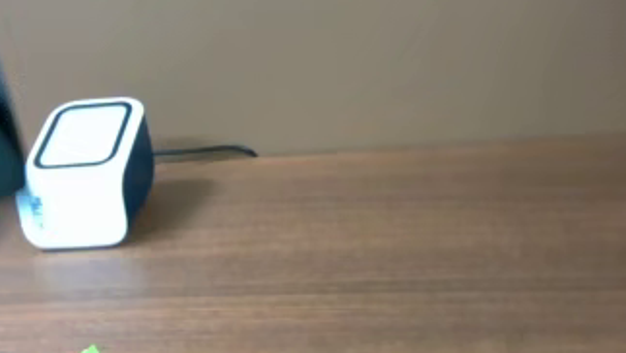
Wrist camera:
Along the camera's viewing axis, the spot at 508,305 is 39.4 centimetres out.
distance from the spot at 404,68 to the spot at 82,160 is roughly 29.6 centimetres
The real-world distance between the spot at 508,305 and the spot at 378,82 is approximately 27.4 centimetres.
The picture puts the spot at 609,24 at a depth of 55.2 centimetres.
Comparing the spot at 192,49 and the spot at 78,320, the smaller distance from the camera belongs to the spot at 78,320.
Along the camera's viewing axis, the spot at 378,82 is 59.9 centimetres out.
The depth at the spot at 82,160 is 51.3 centimetres.
